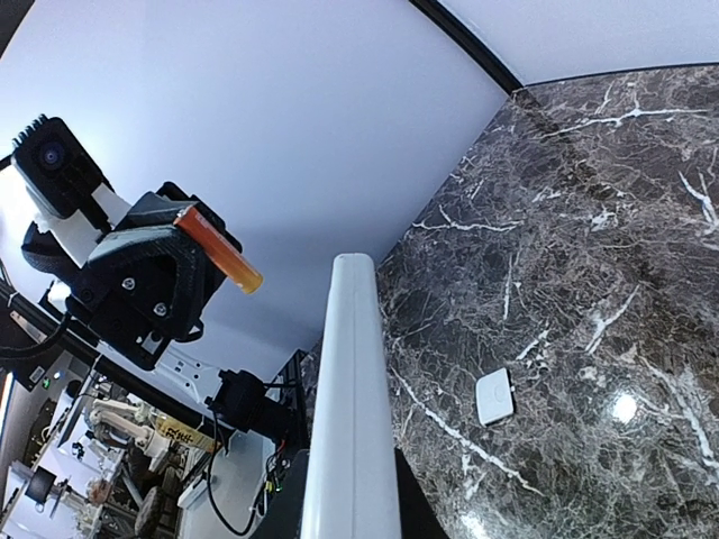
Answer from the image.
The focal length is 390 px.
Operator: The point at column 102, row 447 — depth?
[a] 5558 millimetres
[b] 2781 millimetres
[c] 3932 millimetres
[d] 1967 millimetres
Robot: [b]
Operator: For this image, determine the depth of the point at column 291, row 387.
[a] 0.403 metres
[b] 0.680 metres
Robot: [b]
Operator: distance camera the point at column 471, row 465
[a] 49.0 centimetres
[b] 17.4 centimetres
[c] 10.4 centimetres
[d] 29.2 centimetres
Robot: [d]
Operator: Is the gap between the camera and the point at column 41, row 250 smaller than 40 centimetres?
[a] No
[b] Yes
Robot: [b]
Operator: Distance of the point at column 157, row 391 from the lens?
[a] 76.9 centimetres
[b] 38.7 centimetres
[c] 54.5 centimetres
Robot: [a]
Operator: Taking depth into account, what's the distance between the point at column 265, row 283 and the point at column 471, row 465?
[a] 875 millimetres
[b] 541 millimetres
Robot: [b]
